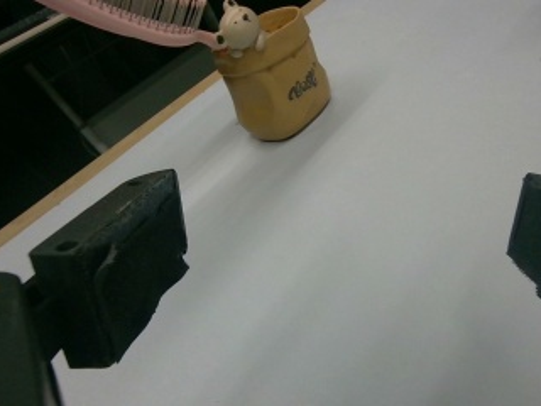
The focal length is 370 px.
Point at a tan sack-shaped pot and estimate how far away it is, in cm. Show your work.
Pixel: (274, 76)
Opposite edges: (230, 94), (316, 59)
Span in the image = √((316 - 230)² + (94 - 59)²) = 93 px
Real span ≈ 7.3 cm
Depth = focal length · real span / span in the image = 370 · 7.3 / 93 = 29.0 cm
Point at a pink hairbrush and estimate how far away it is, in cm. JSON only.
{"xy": [161, 21], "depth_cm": 22.3}
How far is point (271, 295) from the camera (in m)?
0.195
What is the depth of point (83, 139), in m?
1.443
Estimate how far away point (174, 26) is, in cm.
22.7
